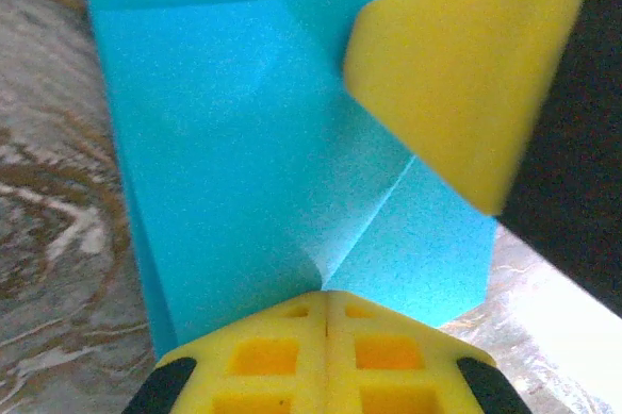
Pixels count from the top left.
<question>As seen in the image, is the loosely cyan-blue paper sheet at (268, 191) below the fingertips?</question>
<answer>No.</answer>
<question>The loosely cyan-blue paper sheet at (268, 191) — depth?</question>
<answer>Somewhere near 78 millimeters.</answer>
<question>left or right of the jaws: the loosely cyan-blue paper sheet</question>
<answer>left</answer>
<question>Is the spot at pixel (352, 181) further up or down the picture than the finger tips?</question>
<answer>The spot at pixel (352, 181) is further up in the picture.</answer>
